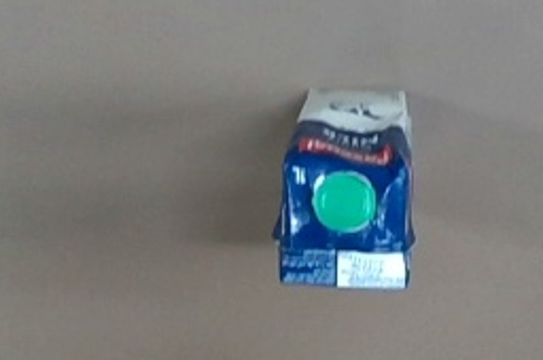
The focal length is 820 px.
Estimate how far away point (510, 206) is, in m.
0.653
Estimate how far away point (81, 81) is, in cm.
65.8
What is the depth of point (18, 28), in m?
0.654
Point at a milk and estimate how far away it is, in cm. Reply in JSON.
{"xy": [351, 187], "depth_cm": 44.6}
